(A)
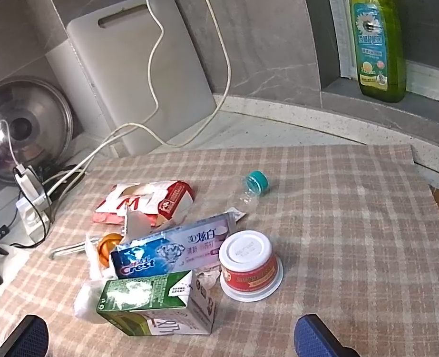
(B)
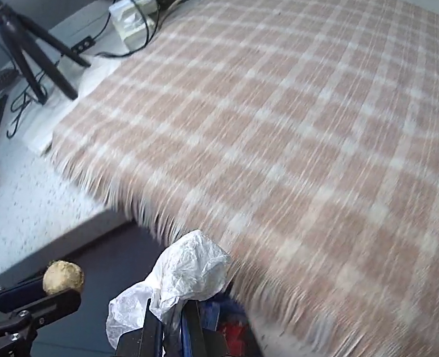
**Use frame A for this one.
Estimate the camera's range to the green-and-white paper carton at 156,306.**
roughly 23.8 cm

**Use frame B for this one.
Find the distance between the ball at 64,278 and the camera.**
roughly 18.9 cm

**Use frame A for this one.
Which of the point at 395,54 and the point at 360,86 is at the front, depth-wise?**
the point at 395,54

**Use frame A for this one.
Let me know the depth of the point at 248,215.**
roughly 41.6 cm

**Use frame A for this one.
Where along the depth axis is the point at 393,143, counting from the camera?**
roughly 46.9 cm

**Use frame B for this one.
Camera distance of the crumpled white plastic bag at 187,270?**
roughly 12.8 cm

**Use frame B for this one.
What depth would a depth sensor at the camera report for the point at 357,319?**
roughly 12.3 cm

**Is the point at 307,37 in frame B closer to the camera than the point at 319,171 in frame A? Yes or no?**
yes

